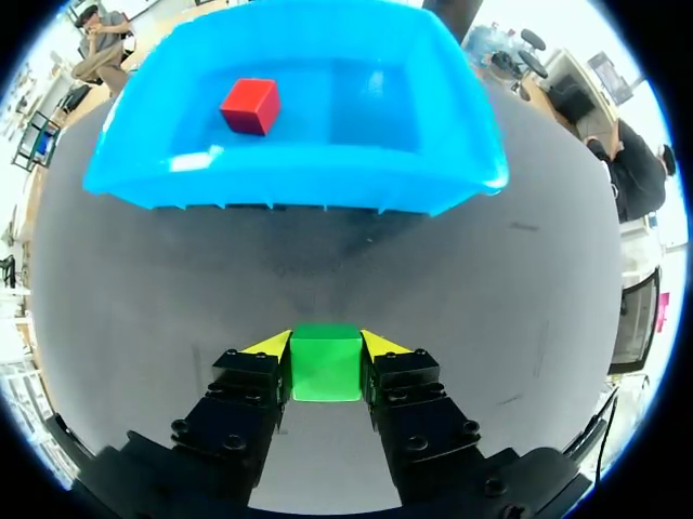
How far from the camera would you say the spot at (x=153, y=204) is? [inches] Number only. 4.9
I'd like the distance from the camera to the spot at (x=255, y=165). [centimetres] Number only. 7.2
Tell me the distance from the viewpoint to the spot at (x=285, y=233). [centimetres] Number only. 14.0
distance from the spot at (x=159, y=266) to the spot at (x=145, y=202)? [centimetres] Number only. 4.8
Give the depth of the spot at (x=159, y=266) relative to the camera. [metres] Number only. 0.134
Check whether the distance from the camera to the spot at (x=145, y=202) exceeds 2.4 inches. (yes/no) Yes
